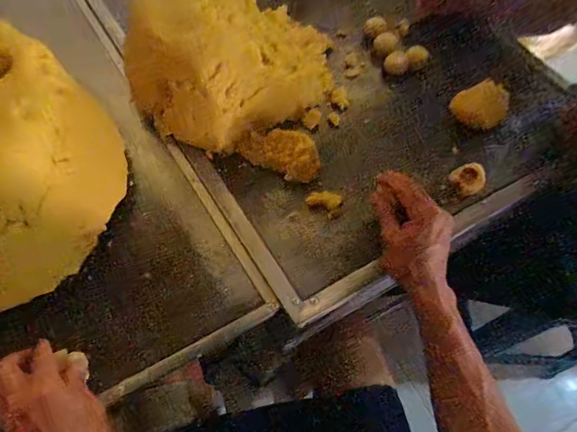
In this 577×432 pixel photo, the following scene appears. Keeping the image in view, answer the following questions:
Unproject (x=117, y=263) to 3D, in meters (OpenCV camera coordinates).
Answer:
(-0.203, 0.057, 0.461)

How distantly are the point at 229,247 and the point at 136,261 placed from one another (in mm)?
112

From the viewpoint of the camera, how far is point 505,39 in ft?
2.114

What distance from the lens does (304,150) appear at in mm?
521

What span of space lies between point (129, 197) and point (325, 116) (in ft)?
0.985

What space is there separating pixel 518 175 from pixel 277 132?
32.2 centimetres

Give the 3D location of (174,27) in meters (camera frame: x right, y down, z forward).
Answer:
(-0.131, -0.214, 0.472)

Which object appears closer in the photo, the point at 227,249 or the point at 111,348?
the point at 111,348

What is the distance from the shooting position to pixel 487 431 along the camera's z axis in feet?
1.302

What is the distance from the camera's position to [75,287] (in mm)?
431

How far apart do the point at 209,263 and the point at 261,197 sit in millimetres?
110

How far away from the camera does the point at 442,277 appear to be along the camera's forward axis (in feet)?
1.466

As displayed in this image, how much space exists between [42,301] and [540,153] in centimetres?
59.7

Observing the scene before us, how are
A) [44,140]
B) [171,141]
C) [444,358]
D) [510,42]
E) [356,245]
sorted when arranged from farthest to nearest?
[510,42] > [171,141] > [356,245] > [444,358] > [44,140]

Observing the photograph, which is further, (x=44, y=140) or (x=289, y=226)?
(x=289, y=226)

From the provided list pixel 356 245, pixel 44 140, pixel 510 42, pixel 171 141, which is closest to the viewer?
pixel 44 140

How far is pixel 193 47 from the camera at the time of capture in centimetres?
47.0

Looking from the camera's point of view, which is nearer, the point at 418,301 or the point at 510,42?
the point at 418,301

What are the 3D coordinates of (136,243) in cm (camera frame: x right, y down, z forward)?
(-18.8, 3.4, 48.1)

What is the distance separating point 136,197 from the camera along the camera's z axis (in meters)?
0.512

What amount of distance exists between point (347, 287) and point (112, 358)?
0.273 m

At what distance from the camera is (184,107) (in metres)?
0.504

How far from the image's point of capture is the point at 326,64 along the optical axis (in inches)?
25.47
